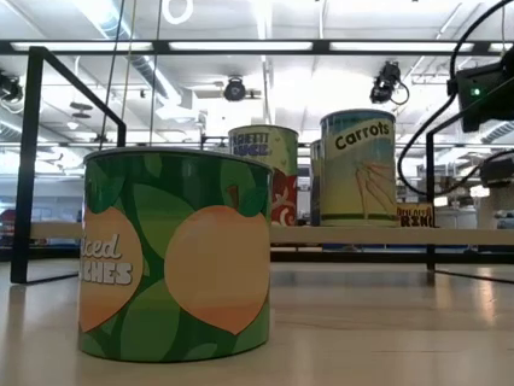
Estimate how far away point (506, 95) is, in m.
0.452
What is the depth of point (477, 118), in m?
0.479
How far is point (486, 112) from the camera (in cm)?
46.9
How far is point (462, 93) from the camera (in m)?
0.470
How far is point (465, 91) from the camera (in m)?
0.469
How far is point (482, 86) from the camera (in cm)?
46.2
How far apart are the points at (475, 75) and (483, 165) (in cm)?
12.0
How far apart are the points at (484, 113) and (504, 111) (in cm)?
2.2
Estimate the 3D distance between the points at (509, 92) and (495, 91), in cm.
1.5
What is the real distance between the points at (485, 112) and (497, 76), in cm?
4.2
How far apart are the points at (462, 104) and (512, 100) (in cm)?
5.1
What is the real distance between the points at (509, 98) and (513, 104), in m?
0.021
